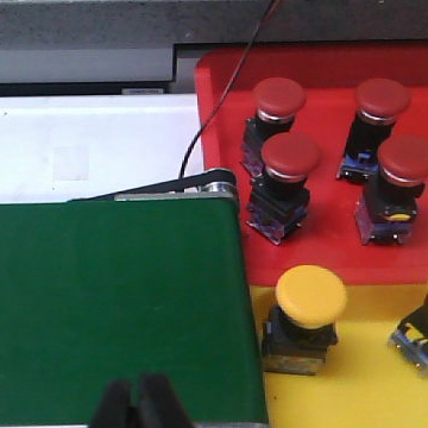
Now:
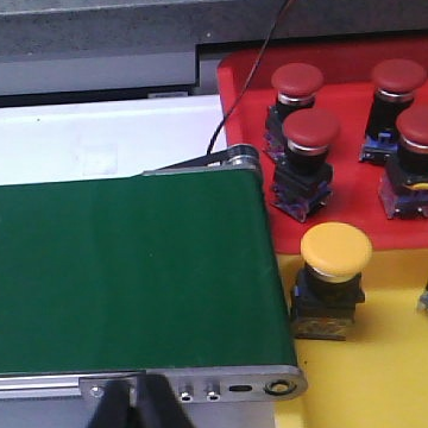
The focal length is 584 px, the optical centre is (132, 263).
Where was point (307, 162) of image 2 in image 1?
[284, 187]
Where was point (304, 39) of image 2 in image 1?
[287, 42]
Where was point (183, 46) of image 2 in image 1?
[160, 44]
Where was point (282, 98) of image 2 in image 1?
[261, 114]
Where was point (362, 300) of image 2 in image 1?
[334, 342]
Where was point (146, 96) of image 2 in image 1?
[120, 92]
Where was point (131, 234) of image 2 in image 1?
[102, 268]
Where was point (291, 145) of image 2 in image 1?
[269, 171]
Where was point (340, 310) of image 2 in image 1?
[312, 351]
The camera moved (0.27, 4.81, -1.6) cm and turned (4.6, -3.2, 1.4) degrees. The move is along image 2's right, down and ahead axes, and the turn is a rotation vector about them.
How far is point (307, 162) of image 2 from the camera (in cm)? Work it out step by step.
Match in image 1: (284, 187)
Lens distortion: small
Corrected for the turn = (284, 187) rotated by (-4.6, 3.2, -1.4) degrees = (317, 229)
Shift in y = 229 − 162 = 67 px
Pixels from centre = 229 − 263 = -34 px
Depth = (focal length × move down − pixels from centre × move ahead) / shift = (584 × 4.81 − (-34) × (-1.6)) / 67 = (2809.04 − 54.4) / 67 = 2754.64 / 67 = 41.1 cm
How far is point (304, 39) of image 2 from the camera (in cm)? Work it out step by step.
Match in image 1: (287, 42)
Lens distortion: small
Corrected for the turn = (287, 42) rotated by (-4.6, 3.2, -1.4) degrees = (313, 87)
Shift in y = 87 − 39 = 48 px
Pixels from centre = 87 − 263 = -176 px
Depth = (focal length × move down − pixels from centre × move ahead) / shift = (584 × 4.81 − (-176) × (-1.6)) / 48 = (2809.04 − 281.6) / 48 = 2527.44 / 48 = 52.7 cm
